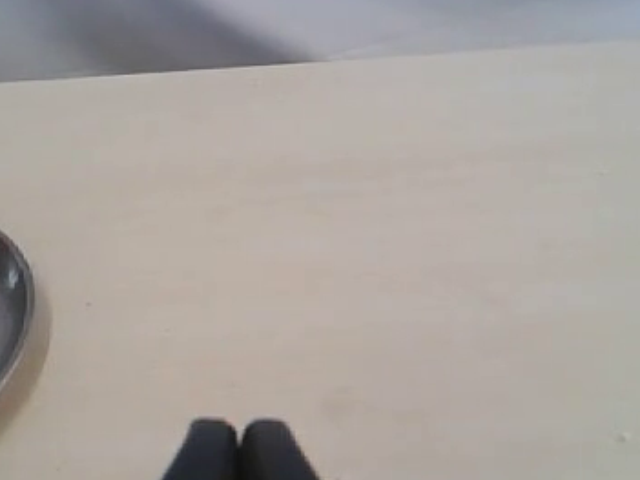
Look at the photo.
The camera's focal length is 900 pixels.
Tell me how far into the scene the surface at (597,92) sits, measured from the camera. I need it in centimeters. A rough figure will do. 64
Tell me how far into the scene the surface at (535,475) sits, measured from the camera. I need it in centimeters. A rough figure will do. 35
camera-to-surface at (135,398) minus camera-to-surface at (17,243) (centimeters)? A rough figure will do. -10
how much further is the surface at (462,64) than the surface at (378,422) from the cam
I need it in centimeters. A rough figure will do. 31
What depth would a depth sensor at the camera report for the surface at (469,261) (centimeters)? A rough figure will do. 47
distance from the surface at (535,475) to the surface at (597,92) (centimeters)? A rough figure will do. 36
